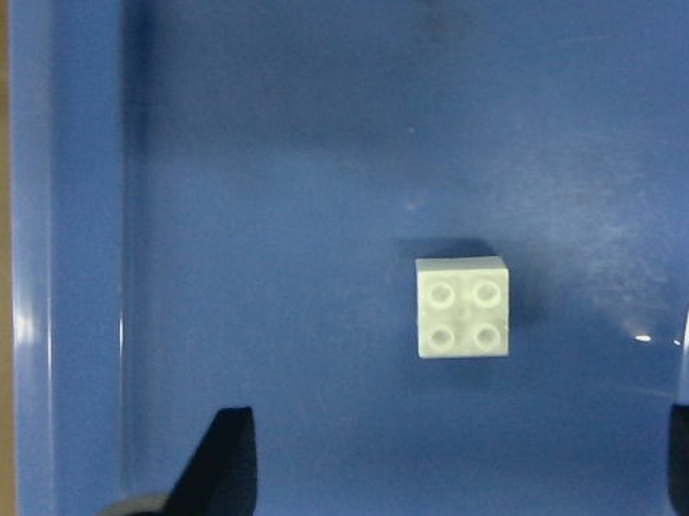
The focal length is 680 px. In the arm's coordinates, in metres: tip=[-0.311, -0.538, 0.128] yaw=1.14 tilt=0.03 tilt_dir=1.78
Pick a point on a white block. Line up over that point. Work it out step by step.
White block: at (461, 290)
Spot straight below the gripper: (438, 292)
Error right in the picture ~ 0.009 m
Error up in the picture ~ 0.001 m
Picture right, in the arm's axes = (cos(yaw), sin(yaw)) = (cos(1.14), sin(1.14)) = (0.418, 0.909)
Picture up, in the arm's axes = (-sin(yaw), cos(yaw)) = (-0.909, 0.418)
Move = error right * picture right + error up * picture up = 0.009 * (0.418, 0.909) + 0.001 * (-0.909, 0.418) = (0.003, 0.009) m
Goal = tip + move = (-0.311, -0.538) + (0.003, 0.009) = (-0.308, -0.529) m
Length of the move = sqrt(0.003**2 + 0.009**2) = 0.009 m
Lined up already (within 0.02 m)? 0.009 < 0.02, so yes
